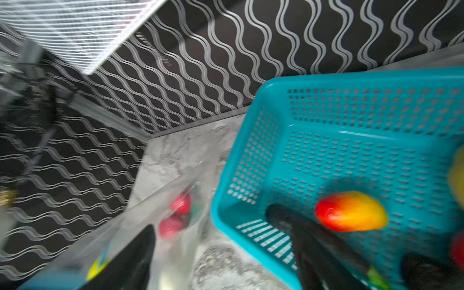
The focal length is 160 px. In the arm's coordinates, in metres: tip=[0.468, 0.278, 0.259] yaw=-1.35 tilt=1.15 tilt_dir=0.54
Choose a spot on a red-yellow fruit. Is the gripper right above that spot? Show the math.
Red-yellow fruit: at (351, 211)
Spot straight below the gripper: (306, 245)
Gap right in the picture ≈ 0.075 m
Gap up in the picture ≈ 0.032 m
Picture right, in the arm's axes = (cos(yaw), sin(yaw)) = (cos(-1.35), sin(-1.35)) = (0.219, -0.976)
Picture up, in the arm's axes = (-sin(yaw), cos(yaw)) = (0.976, 0.219)
Move = gap right × picture right + gap up × picture up = 0.075 × (0.219, -0.976) + 0.032 × (0.976, 0.219) = (0.048, -0.066) m
New position = tip + move = (0.468, 0.278) + (0.048, -0.066) = (0.516, 0.212) m
Distance to move = √(0.048² + (-0.066)²) = 0.082 m
Lined up (within 0.02 m)? 0.082 ≥ 0.02, so no
